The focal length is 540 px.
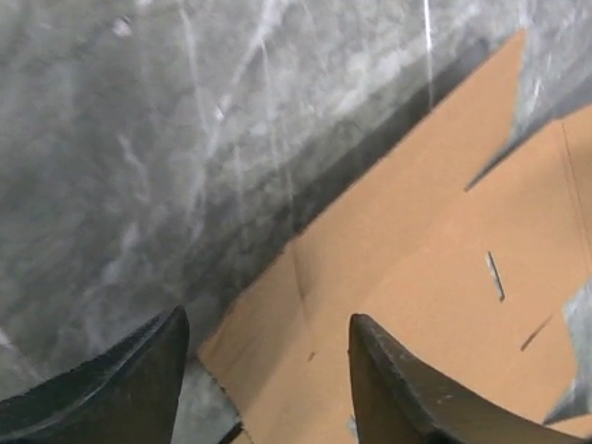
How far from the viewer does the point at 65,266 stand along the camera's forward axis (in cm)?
14.1

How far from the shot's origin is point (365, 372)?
11.1 centimetres

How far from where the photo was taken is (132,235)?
0.496 feet

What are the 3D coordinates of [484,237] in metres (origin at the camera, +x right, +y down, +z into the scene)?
(0.088, 0.007, 0.254)

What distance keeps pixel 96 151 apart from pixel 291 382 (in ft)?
0.335

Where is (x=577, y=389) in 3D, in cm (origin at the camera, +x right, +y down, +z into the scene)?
(17.6, 10.5, 33.2)

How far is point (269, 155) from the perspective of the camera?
0.177 metres

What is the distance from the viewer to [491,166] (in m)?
0.252

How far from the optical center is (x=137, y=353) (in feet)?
0.347

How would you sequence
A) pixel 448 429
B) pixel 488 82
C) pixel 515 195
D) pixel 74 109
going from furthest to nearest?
pixel 515 195 > pixel 488 82 > pixel 74 109 > pixel 448 429

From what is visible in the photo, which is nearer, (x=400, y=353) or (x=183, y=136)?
(x=400, y=353)

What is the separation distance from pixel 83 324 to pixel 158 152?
5.2cm

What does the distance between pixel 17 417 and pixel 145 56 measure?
0.106m

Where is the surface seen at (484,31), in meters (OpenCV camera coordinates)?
(0.082, -0.082, 0.241)

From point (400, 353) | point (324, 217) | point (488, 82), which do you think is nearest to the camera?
point (400, 353)

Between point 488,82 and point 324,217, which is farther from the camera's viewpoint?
point 488,82

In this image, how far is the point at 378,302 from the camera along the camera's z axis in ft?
0.704

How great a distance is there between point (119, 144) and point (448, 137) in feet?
0.433

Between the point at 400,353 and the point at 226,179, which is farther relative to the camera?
the point at 226,179

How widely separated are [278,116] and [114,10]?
0.191 feet

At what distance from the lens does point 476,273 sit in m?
0.253

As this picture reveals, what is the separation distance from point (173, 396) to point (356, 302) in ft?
0.306

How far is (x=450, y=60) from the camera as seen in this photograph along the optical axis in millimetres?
229
